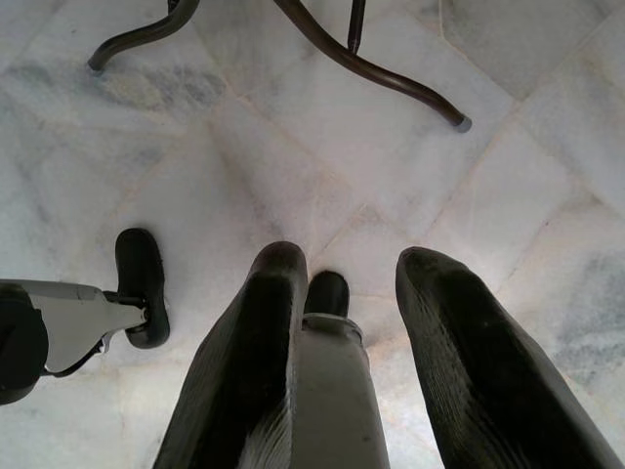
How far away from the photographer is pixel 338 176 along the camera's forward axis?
663 mm

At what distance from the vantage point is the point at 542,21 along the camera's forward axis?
66.9 centimetres

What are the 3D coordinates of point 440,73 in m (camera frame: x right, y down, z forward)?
(0.218, -0.266, 0.667)

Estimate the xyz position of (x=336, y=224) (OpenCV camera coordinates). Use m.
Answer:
(0.040, -0.010, 0.660)

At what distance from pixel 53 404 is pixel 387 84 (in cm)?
75.5

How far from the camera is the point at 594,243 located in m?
0.644

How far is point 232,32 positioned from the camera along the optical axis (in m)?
0.682

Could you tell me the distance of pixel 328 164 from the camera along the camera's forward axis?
0.665m

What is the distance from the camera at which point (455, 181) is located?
655mm

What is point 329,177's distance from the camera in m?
0.664

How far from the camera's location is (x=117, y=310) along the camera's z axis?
526mm

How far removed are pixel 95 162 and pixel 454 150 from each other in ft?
2.026

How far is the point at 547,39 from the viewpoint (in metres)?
0.666

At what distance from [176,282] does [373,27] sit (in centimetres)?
55.2

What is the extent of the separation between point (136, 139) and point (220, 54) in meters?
0.207

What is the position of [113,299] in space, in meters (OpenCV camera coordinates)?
(-0.269, 0.093, 0.531)

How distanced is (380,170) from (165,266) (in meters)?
0.398

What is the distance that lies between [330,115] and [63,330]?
49.1 cm
